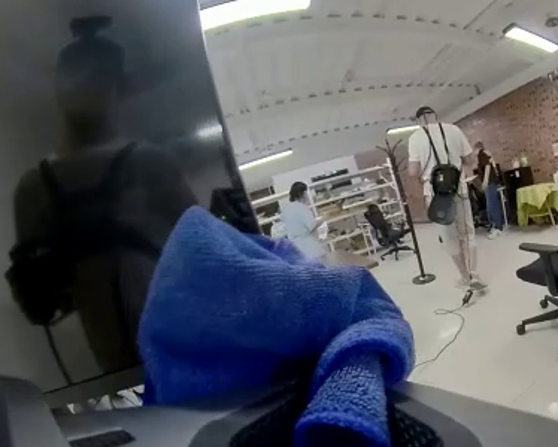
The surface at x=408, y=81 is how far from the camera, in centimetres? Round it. 293 centimetres
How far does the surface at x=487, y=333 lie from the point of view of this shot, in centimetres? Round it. 100 centimetres
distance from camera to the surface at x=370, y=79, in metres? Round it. 2.87 metres
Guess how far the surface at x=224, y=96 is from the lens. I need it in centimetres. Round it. 270 centimetres
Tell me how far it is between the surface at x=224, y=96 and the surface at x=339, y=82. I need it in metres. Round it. 1.54 metres
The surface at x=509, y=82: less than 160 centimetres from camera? No
